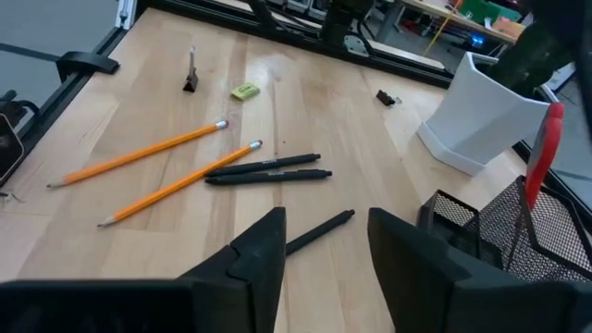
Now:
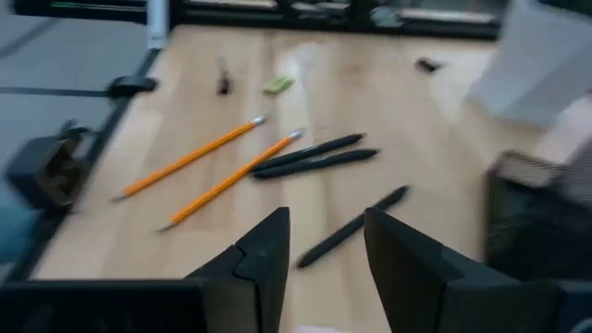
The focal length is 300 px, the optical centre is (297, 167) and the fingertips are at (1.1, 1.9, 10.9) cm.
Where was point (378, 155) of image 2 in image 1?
[331, 178]
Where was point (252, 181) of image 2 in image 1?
[205, 187]
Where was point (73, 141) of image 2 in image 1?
[14, 114]
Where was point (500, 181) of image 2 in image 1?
[431, 217]
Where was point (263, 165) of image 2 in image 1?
[220, 171]
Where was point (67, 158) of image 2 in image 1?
[5, 133]
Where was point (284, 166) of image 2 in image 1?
[242, 175]
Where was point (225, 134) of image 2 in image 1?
[185, 133]
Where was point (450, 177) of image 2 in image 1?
[391, 207]
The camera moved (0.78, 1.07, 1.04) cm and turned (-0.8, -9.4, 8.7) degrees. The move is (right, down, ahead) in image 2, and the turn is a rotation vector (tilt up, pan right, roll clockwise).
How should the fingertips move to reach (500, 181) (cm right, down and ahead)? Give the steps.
Same point in image 1: (431, 217)
Lens distortion: small
Without the rotation = (431, 217) rotated by (0.8, 9.4, -8.7) degrees = (501, 191)
Shift in y = 191 − 181 = 10 px
Pixels from centre = 191 − 167 = 24 px
Depth = (focal length × move down − pixels from centre × move ahead) / shift = (300 × 1.07 − 24 × 1.04) / 10 = (321 − 24.96) / 10 = 296.04 / 10 = 29.6 cm
Right of the camera ≈ 20.3 cm
Down from the camera ≈ 1.4 cm
From the fingertips = (right, down, depth) − fingertips = (20.3, 1.4, 29.6) − (1.1, 1.9, 10.9) = (19.2, -0.5, 18.7) cm
Is that point where the fingertips would close? no
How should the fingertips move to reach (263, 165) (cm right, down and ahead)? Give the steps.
Same point in image 1: (220, 171)
Lens distortion: small
Without the rotation = (220, 171) rotated by (0.8, 9.4, -8.7) degrees = (272, 174)
Shift in x = 272 − 263 = 9 px, too small to triangulate
Depth ≈ 30.5 cm
Right of the camera = (x − centre x) × depth / focal length = (263 − 297) × 30.5 / 300 = -3.5 cm
Down from the camera = (y − centre y) × depth / focal length = (165 − 167) × 30.5 / 300 = -0.2 cm
From the fingertips = (right, down, depth) − fingertips = (-3.5, -0.2, 30.5) − (1.1, 1.9, 10.9) = (-4.6, -2.1, 19.6) cm
Is that point where the fingertips would close? no
